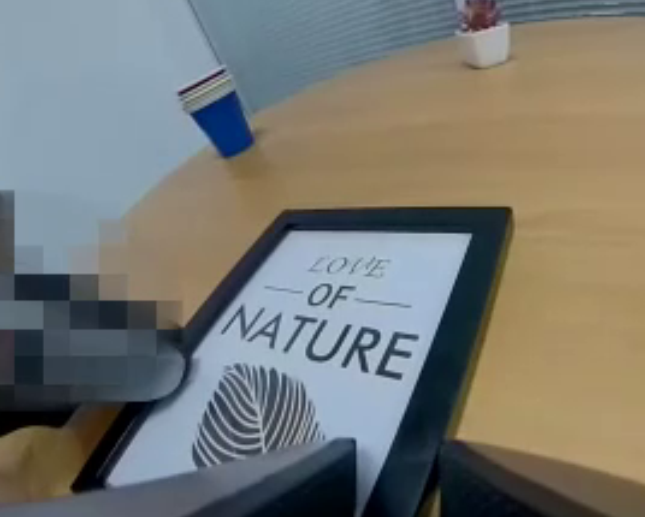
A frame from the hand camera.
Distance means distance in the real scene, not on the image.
The direct distance between point 323,323 and point 504,419 works out to 80 mm.
Point 554,287 and point 256,75 are 1559 mm apart.
Given point 323,323 and point 504,419, the farther one from the lens is point 323,323.
Point 198,227 and point 73,227 are 1384 mm apart.
In this image, the depth of point 73,227 is roughly 1384 mm.
The depth of point 198,227 is 337 mm.
In this image, the depth of point 554,287 is roughly 132 mm.
